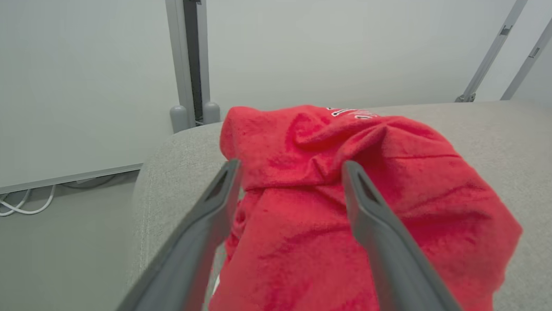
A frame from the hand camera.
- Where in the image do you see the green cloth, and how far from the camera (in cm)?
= Green cloth not visible.
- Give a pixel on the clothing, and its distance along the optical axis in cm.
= x=316, y=248, 15.0 cm
